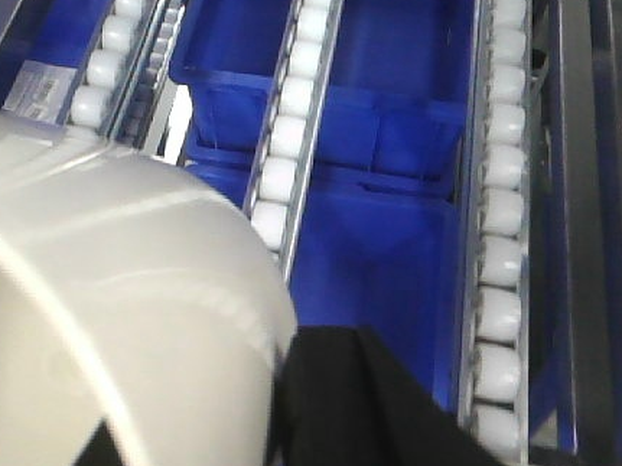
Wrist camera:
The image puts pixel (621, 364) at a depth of 41 cm.
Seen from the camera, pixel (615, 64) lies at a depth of 52 cm.
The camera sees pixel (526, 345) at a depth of 45 cm.
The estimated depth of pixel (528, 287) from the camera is 47 cm.
